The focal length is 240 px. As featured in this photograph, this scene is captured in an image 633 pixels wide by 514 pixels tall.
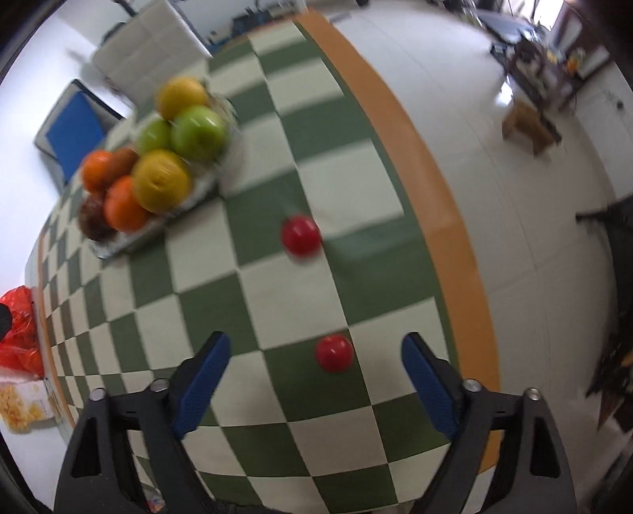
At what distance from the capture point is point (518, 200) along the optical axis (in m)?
0.79

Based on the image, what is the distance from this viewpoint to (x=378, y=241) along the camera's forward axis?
0.19 metres

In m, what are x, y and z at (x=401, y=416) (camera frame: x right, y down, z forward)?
(0.076, 0.129, 0.175)

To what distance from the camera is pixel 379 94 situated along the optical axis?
202mm

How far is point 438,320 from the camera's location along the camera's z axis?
0.18 metres

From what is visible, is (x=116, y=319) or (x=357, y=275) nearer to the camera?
(x=357, y=275)

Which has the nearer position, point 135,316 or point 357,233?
point 357,233

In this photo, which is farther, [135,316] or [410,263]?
[135,316]

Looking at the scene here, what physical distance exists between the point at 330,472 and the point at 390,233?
23.7 cm

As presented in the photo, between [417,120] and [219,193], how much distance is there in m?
1.08

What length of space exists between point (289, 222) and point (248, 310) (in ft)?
0.28

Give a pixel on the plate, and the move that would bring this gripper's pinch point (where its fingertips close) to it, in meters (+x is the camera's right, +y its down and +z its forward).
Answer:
(131,241), offset (-0.205, -0.066, 0.085)

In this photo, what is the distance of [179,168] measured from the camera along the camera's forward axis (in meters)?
0.18

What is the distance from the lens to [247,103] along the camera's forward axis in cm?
23.1

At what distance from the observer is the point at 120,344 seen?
238mm

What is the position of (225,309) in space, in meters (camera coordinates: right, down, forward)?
(-0.082, 0.038, 0.212)

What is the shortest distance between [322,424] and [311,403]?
2.4 centimetres

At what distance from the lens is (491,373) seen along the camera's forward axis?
162 mm
